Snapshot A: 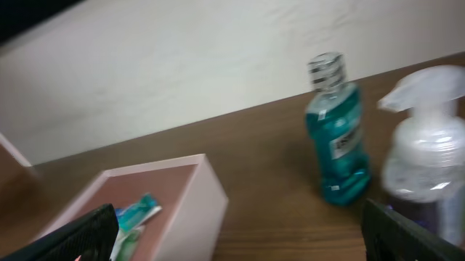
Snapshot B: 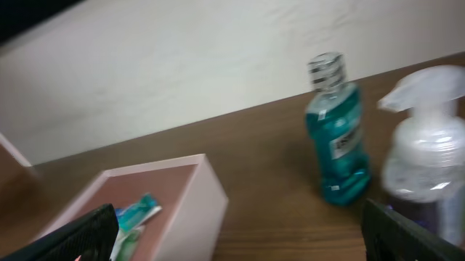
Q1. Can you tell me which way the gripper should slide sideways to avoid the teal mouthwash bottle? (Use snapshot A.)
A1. left

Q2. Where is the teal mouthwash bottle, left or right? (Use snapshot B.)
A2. right

